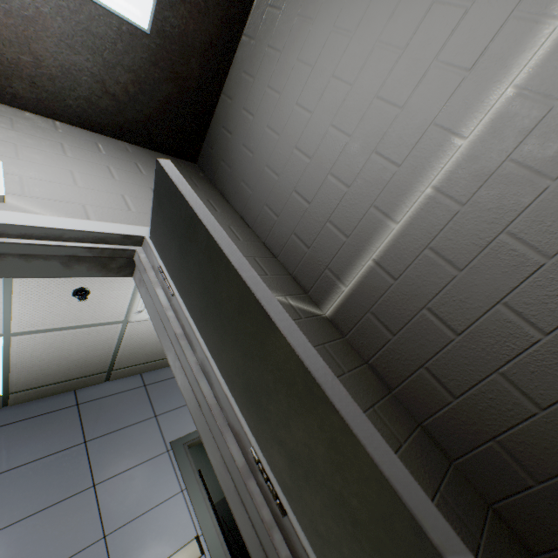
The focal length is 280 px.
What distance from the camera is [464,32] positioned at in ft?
3.61

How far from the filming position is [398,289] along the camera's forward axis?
4.24 feet

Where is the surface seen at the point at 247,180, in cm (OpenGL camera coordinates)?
(-23, 71, -203)

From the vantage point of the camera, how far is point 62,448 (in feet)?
10.2

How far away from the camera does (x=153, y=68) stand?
189 centimetres

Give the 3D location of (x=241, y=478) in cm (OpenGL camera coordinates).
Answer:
(-10, -55, -77)

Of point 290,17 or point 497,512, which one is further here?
point 290,17

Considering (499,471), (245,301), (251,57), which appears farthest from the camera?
(251,57)

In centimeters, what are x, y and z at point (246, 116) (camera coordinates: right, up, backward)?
(-24, 118, -202)

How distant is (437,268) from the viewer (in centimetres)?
118

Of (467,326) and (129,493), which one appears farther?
(129,493)

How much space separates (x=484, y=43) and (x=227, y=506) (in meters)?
8.70

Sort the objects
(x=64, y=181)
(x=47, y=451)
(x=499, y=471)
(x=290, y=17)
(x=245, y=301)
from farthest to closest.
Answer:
(x=47, y=451) > (x=290, y=17) > (x=64, y=181) > (x=499, y=471) > (x=245, y=301)

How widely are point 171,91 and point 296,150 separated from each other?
111cm

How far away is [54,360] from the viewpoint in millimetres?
3074

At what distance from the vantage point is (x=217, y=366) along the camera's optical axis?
92 cm

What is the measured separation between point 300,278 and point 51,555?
343 cm

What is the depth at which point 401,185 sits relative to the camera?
1276 mm

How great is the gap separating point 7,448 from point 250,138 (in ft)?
12.9

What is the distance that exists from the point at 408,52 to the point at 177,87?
159cm

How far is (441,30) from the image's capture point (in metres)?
1.15

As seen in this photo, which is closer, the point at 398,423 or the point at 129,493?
the point at 398,423

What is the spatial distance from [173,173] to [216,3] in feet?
5.41
